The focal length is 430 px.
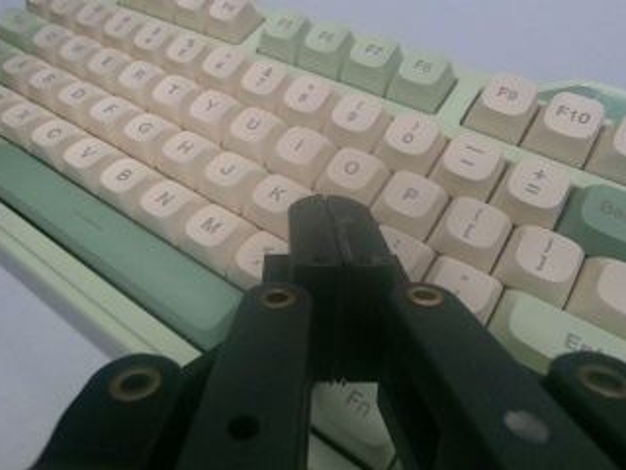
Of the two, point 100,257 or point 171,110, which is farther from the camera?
point 171,110

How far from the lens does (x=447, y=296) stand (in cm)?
7.4

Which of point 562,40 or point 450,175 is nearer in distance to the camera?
point 450,175

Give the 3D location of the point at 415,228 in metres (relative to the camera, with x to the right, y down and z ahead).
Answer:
(0.028, -0.002, 0.118)

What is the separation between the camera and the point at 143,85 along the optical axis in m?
0.16

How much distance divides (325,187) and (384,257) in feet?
0.17

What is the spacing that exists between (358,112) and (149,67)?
0.279ft

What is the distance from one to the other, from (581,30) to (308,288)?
0.725 feet

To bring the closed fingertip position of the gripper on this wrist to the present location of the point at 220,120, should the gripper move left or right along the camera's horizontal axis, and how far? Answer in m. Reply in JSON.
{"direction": "left", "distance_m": 0.035}

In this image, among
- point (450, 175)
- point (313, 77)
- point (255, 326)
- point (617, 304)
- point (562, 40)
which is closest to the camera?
point (255, 326)

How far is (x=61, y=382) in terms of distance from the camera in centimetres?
12.5

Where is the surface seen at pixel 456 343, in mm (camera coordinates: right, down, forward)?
(21, 16, 62)

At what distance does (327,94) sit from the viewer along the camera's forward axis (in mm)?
140

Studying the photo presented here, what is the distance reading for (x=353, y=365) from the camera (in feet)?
0.27

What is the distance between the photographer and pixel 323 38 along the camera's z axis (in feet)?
0.51

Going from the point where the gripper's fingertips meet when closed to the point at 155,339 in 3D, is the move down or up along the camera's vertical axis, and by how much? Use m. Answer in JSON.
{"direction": "down", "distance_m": 0.021}

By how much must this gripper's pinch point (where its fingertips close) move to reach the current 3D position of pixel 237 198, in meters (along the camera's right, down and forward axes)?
(-0.027, -0.017, 0.014)

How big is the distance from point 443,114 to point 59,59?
15.5 cm

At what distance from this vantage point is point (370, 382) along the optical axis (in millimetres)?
82

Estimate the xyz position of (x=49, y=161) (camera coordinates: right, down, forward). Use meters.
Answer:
(-0.092, -0.026, 0.143)

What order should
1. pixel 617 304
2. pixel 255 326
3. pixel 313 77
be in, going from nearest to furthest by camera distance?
pixel 255 326 → pixel 617 304 → pixel 313 77

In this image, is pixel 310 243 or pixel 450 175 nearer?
pixel 310 243

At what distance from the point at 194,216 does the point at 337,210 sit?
0.152ft

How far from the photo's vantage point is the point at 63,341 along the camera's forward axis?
13.2cm

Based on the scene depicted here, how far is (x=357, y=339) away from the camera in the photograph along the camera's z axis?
0.263ft

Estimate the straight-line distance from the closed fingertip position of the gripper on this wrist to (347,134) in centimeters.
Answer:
4.4
